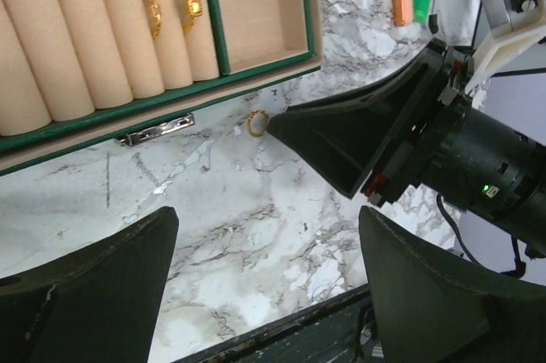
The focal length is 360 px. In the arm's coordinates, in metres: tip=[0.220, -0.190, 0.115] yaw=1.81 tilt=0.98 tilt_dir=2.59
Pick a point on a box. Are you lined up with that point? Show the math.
Box: at (266, 57)
Going straight down, the gripper lands at: (145, 171)
Offset right in the image: about 0.055 m
Offset up in the image: about 0.067 m
Image right, in the arm's axes = (cos(yaw), sin(yaw)) = (cos(1.81), sin(1.81)) = (-0.237, 0.972)
Image up, in the arm's axes = (-sin(yaw), cos(yaw)) = (-0.972, -0.237)
Move = offset right * image right + offset up * image up = 0.055 * (-0.237, 0.972) + 0.067 * (-0.972, -0.237) = (-0.078, 0.038) m
Target = tip + move = (0.220, -0.190) + (-0.078, 0.038) = (0.142, -0.152) m
Length of the move = sqrt((-0.078)^2 + 0.038^2) = 0.087 m
Lined up (within 0.02 m)? 0.087 >= 0.02, so no
